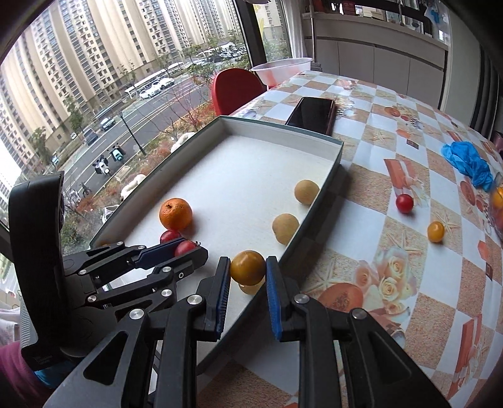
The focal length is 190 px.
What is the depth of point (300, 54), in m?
1.121
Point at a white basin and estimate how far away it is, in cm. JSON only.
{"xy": [281, 67], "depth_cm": 80.4}
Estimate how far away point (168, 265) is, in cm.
13.7
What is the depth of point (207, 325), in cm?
6.5
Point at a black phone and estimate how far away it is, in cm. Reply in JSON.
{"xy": [313, 113], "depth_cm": 30.6}
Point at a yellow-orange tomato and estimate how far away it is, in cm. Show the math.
Location: (247, 267)
Opposite edges: (248, 250), (248, 286)
Span in the image = 286 - 250 = 36 px
Physical span ≈ 2.2 cm
Depth = focal length * physical span / span in the image = 190 * 2.2 / 36 = 11.6 cm
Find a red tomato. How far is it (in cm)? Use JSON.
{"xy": [404, 202], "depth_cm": 15.9}
